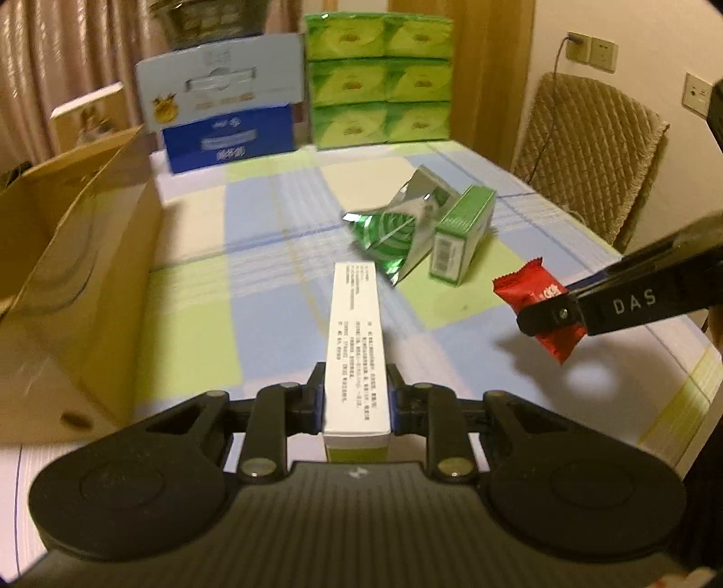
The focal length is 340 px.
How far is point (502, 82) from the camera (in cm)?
79.6
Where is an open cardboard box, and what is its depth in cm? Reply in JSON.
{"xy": [91, 253], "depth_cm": 17.4}
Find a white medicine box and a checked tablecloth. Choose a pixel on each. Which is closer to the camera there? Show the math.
White medicine box: pixel (357, 344), depth ≈ 14.4 cm
Checked tablecloth: pixel (271, 217), depth ≈ 38.1 cm
Depths: 14.4 < 38.1
Closer to the camera: white medicine box
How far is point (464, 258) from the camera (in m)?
0.28
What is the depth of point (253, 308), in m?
0.27
